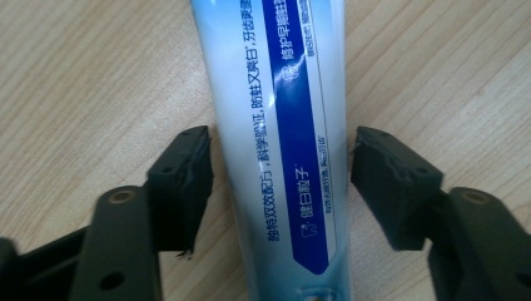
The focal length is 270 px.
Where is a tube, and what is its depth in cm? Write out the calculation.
Position in the image: (272, 40)
Opposite edges: (223, 151), (345, 148)
Size in the image = sqrt((345 - 223)^2 + (151 - 148)^2) = 122 px
True size: about 3.6 cm
Depth = focal length * true size / size in the image = 270 * 3.6 / 122 = 8.0 cm
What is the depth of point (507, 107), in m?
0.111
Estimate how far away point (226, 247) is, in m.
0.117
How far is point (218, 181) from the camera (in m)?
0.113
